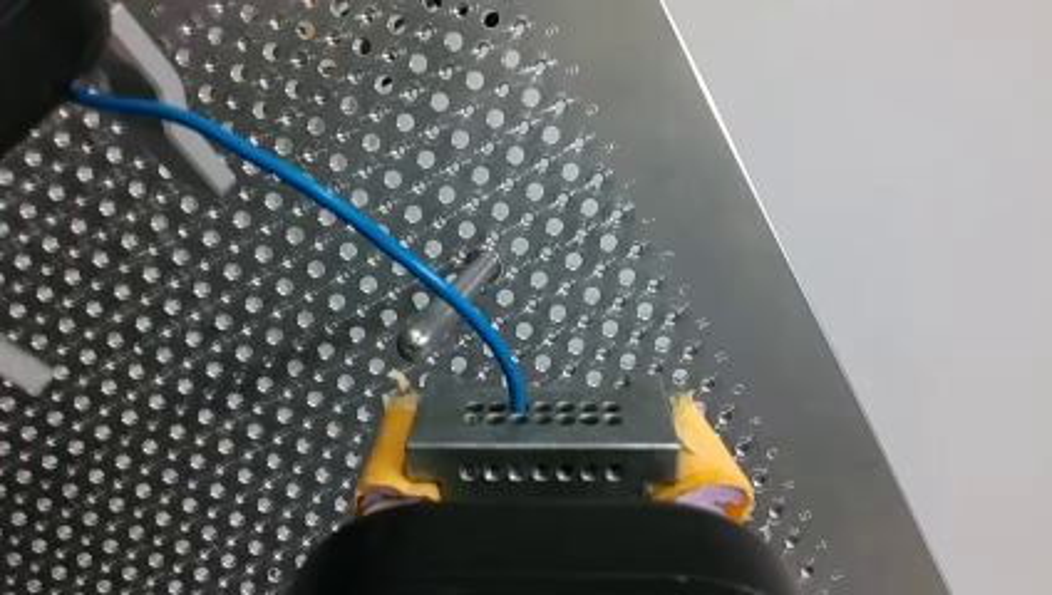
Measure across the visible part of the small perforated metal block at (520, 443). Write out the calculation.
True size: about 3.9 cm
Endpoints: (410, 450), (675, 435)
Size in pixels = sqrt((675 - 410)^2 + (450 - 435)^2) = 265 px
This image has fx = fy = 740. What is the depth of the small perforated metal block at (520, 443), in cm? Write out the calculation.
Distance = focal length * true size / size in pixels = 740 * 3.9 / 265 = 10.9 cm
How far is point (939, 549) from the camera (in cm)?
40.0
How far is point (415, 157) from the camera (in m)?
0.37
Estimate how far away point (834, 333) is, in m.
0.38
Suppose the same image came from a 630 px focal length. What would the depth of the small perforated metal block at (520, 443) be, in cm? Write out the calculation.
Distance = focal length * true size / size in pixels = 630 * 3.9 / 265 = 9.3 cm
